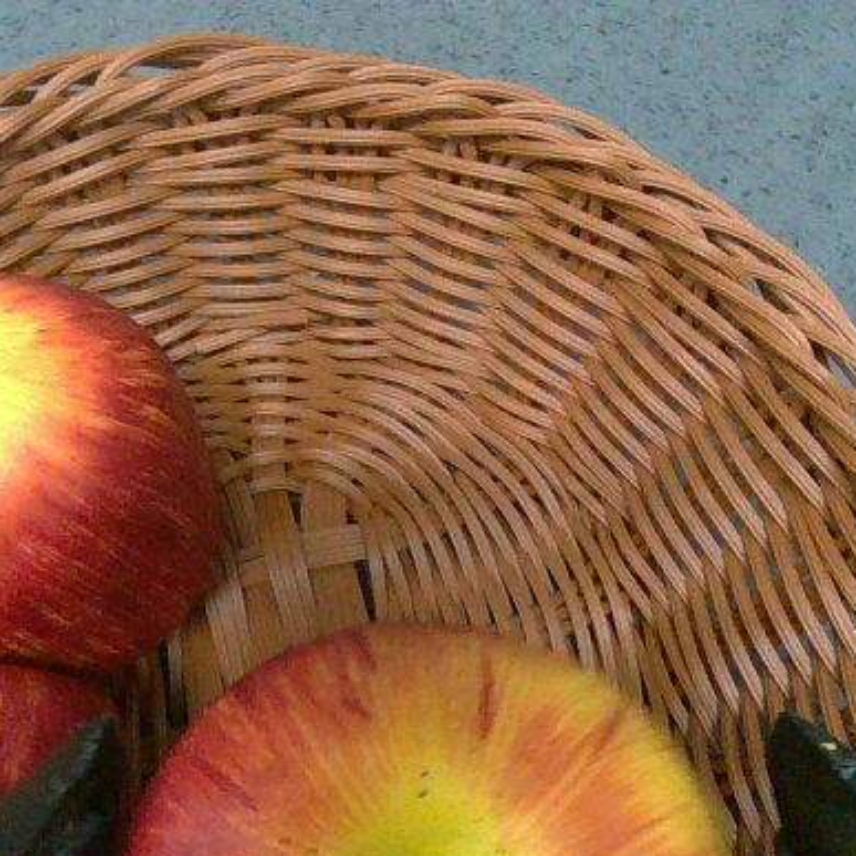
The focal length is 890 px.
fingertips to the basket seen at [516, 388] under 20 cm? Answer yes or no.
Yes
